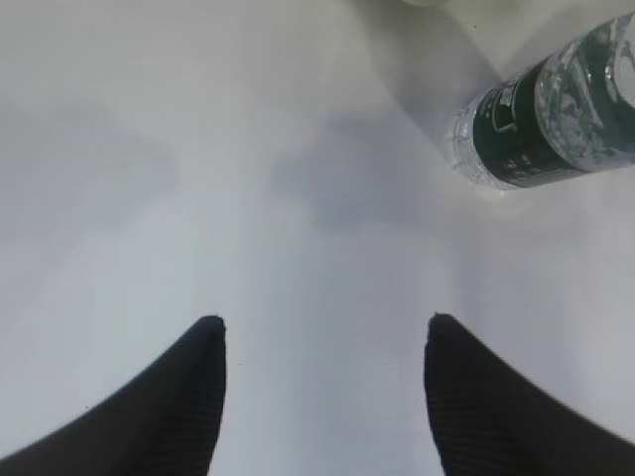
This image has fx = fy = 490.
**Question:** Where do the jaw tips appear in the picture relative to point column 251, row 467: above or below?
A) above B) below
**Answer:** A)

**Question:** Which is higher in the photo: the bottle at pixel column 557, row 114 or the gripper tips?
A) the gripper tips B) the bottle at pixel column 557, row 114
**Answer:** B)

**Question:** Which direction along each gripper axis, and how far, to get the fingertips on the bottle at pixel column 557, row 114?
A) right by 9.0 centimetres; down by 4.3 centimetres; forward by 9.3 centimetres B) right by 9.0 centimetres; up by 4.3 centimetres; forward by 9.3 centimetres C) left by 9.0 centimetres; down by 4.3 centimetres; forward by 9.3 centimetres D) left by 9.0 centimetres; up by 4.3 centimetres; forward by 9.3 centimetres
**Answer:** B)

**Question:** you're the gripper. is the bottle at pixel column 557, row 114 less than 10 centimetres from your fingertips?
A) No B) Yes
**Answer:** A)

